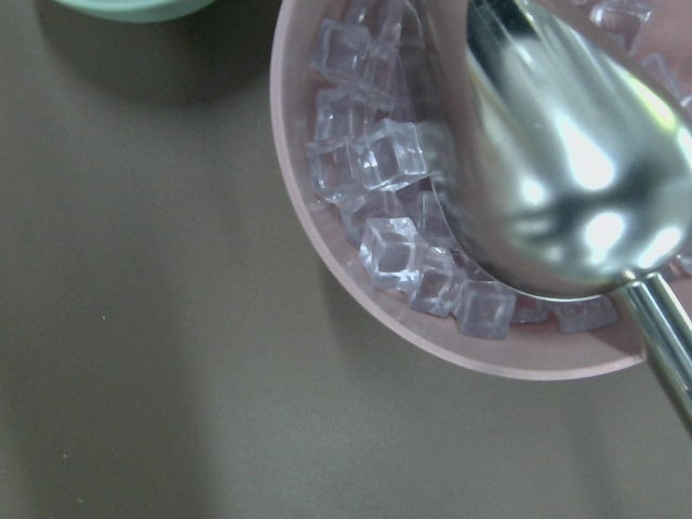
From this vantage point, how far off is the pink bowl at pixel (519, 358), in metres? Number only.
0.191
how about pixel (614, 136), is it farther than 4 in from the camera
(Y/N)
Y
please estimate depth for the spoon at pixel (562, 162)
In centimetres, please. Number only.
17.4
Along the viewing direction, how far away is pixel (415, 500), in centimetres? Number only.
28.1
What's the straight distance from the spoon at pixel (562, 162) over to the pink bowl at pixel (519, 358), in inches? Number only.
2.9
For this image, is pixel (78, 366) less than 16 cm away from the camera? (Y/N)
N
